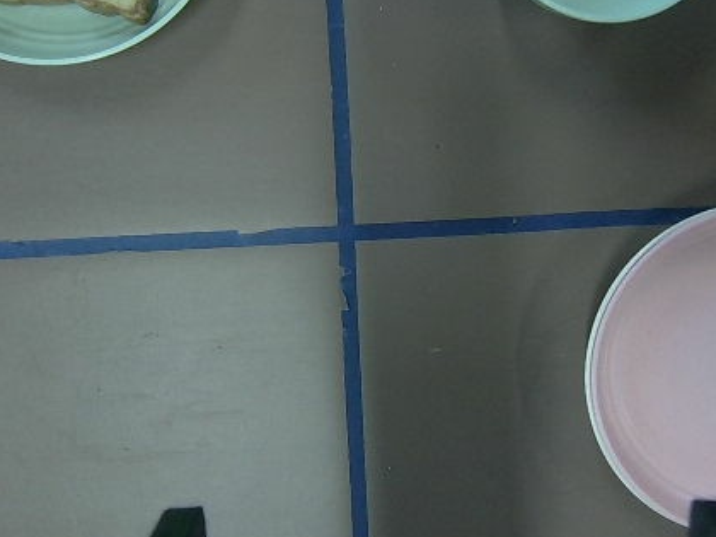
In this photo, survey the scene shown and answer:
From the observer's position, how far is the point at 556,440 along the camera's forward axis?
1.616ft

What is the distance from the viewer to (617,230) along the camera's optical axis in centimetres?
47.7

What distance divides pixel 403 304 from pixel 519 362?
3.17 inches

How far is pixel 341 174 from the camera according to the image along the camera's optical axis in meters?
0.47

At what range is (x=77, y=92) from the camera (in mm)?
460

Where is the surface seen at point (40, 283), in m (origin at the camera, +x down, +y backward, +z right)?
(0.009, -0.473, -0.187)

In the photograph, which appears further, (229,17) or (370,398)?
(370,398)

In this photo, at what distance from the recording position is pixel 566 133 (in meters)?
0.47

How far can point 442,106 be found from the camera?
0.47 m

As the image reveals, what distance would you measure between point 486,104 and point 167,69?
0.19 metres

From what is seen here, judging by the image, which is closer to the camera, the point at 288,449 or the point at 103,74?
the point at 103,74

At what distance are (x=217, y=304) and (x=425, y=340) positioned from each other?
0.13m

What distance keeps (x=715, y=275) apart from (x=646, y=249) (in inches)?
2.24

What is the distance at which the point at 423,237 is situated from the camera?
1.558 feet

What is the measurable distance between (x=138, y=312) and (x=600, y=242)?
28.2cm

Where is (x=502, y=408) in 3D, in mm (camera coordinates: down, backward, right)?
(86, -489, 89)

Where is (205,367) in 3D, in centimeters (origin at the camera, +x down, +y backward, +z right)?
(5.9, -48.1, -9.2)

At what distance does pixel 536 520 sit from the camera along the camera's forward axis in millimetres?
499

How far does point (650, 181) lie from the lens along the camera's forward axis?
0.47m

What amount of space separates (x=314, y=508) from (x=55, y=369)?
0.18 meters

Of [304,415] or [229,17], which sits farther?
[304,415]
